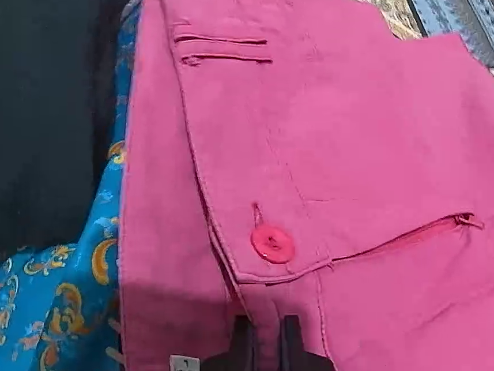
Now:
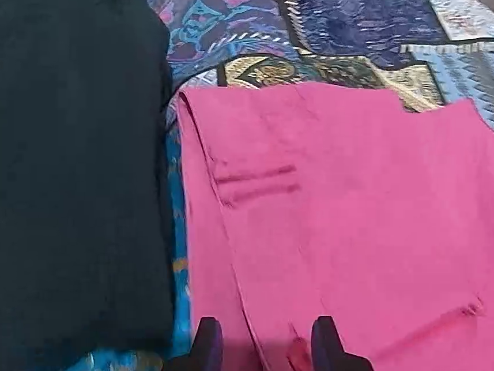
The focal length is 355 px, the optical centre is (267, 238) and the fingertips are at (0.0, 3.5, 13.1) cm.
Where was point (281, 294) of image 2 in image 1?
[243, 169]
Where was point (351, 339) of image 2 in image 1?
[328, 233]
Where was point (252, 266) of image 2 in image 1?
[210, 131]
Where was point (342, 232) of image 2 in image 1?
[317, 122]
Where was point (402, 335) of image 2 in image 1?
[389, 236]
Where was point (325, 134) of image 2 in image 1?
[301, 22]
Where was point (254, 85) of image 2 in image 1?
out of view
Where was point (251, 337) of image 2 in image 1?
[205, 211]
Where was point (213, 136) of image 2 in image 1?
[178, 2]
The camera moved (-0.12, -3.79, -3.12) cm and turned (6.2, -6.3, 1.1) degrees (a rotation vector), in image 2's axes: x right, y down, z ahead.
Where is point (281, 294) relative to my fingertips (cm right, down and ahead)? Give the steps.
Match in image 1: (243, 169)
Lens distortion: small
Corrected for the turn = (243, 169) rotated by (-6.2, 6.3, -1.1) degrees = (281, 208)
Disparity in y = 208 − 294 = -86 px
Pixels from centre = 208 − 238 = -30 px
Depth = (focal length × move down − pixels from centre × move ahead) / disparity = (355 × (-3.79) − (-30) × (-3.12)) / (-86) = (-1345.45 − 93.6) / (-86) = -1439.05 / (-86) = 16.7 cm
Right of the camera = (x − centre x) × depth / focal length = (281 − 267) × 16.7 / 355 = 0.7 cm
Down from the camera = (y − centre y) × depth / focal length = (294 − 238) × 16.7 / 355 = 2.6 cm
Offset = (right, down, depth) − fingertips = (0.7, 2.6, 16.7) − (0.0, 3.5, 13.1) = (0.7, -0.9, 3.6) cm
If I closed now, would that point be between the fingertips? no
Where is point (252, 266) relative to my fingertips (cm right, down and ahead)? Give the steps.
Match in image 1: (210, 131)
Lens distortion: small
Corrected for the turn = (210, 131) rotated by (-6.2, 6.3, -1.1) degrees = (249, 173)
Disparity in y = 173 − 266 = -93 px
Pixels from centre = 173 − 238 = -65 px
Depth = (focal length × move down − pixels from centre × move ahead) / disparity = (355 × (-3.79) − (-65) × (-3.12)) / (-93) = (-1345.45 − 202.8) / (-93) = -1548.25 / (-93) = 16.6 cm
Right of the camera = (x − centre x) × depth / focal length = (252 − 267) × 16.6 / 355 = -0.7 cm
Down from the camera = (y − centre y) × depth / focal length = (266 − 238) × 16.6 / 355 = 1.3 cm
Offset = (right, down, depth) − fingertips = (-0.7, 1.3, 16.6) − (0.0, 3.5, 13.1) = (-0.7, -2.2, 3.5) cm
If I closed now, would that point be between the fingertips? no
